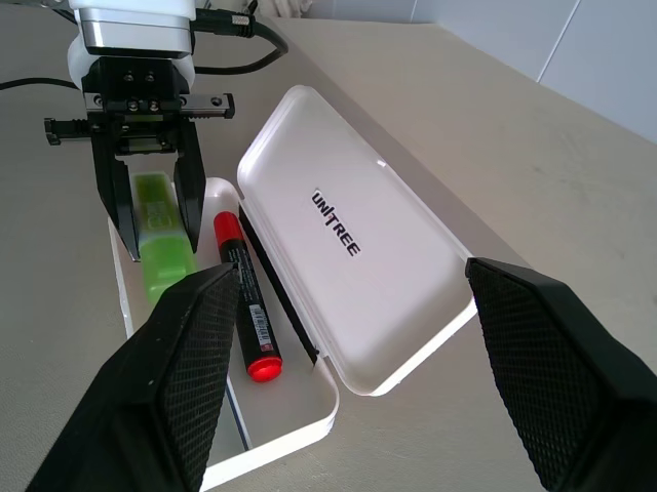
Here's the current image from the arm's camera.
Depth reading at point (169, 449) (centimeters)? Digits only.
6.1
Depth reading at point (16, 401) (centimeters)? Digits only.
20.2
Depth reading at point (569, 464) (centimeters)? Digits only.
6.4
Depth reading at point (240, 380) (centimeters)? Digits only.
23.0
